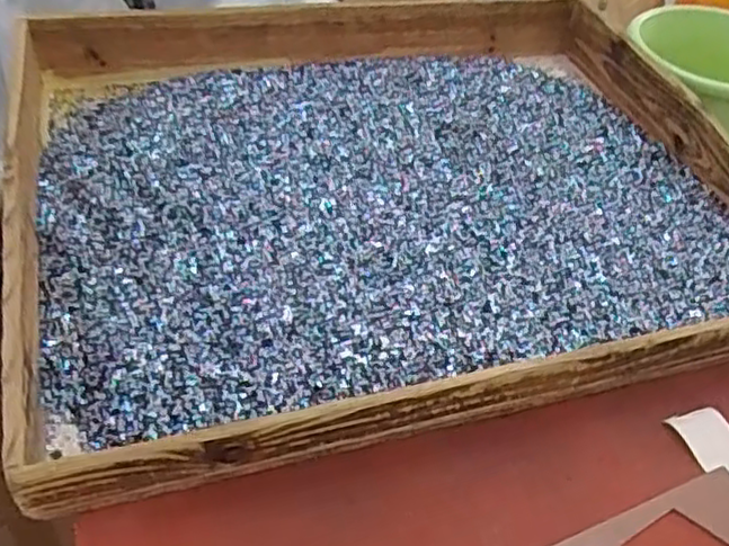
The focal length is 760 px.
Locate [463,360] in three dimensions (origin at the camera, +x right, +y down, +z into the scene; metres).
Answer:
(0.084, 0.073, 0.624)

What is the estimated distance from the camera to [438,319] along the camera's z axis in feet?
2.17

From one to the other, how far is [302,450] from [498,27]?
28.27 inches

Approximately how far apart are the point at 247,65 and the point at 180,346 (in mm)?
477

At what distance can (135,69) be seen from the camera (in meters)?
0.94

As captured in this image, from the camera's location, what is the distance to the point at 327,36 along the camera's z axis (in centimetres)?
99.7

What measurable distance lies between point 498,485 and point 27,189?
48.4 centimetres

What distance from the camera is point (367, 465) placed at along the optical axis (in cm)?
57.5

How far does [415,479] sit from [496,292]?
0.20m

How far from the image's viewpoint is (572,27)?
1.06 metres

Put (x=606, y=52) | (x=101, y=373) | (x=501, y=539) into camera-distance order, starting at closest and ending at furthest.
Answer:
(x=501, y=539), (x=101, y=373), (x=606, y=52)

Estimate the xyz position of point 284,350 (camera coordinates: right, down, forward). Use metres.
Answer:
(-0.062, 0.063, 0.623)

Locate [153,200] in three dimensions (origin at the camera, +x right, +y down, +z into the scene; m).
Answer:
(-0.198, -0.069, 0.756)

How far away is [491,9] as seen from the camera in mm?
1041

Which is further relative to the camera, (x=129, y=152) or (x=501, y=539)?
(x=129, y=152)

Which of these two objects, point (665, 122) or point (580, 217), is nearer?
point (580, 217)

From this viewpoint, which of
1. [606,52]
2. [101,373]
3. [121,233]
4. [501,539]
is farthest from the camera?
[606,52]

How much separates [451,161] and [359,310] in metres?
0.25

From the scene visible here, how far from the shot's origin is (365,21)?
99.1cm

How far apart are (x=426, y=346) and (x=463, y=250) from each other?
0.14m

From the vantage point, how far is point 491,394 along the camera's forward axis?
1.937 feet

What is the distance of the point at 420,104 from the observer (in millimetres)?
937

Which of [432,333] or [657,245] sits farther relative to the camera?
[657,245]
